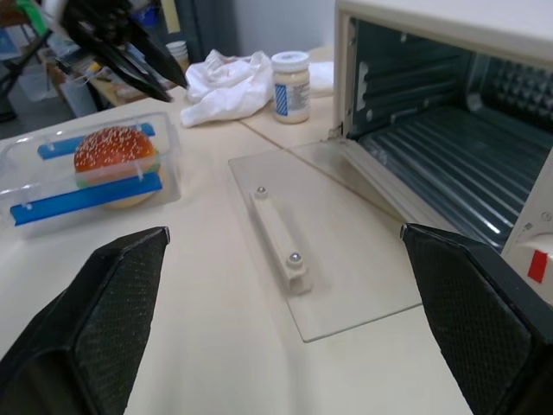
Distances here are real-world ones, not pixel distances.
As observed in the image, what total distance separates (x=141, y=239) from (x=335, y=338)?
20.8 cm

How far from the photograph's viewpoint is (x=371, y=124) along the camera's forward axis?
1.382 ft

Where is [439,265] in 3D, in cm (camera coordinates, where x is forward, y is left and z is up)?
(8.2, -4.1, -1.5)

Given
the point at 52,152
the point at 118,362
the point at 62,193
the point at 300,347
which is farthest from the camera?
the point at 52,152

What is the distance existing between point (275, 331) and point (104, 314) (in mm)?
215

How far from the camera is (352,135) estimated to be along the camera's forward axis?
0.419 metres

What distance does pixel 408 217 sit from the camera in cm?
30.2

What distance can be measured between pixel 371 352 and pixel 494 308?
19.9cm

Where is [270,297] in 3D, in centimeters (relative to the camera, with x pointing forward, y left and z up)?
(28.6, 0.1, -7.9)

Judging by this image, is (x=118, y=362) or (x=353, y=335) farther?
(x=353, y=335)

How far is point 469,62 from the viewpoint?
41.3 cm

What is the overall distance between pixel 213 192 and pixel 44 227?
197mm

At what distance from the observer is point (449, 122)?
41.6 centimetres

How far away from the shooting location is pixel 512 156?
1.147 feet

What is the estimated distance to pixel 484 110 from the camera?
0.426 meters

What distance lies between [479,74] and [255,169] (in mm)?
300

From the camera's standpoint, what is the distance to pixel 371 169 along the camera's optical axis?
1.184ft

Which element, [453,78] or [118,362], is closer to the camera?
[118,362]

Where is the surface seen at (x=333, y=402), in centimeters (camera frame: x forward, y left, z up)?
(21.7, -4.0, -12.8)

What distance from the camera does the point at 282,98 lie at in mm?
519

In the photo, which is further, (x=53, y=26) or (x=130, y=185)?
(x=130, y=185)

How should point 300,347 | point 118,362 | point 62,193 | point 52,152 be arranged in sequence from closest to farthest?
point 118,362, point 300,347, point 62,193, point 52,152

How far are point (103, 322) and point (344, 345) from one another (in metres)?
0.217
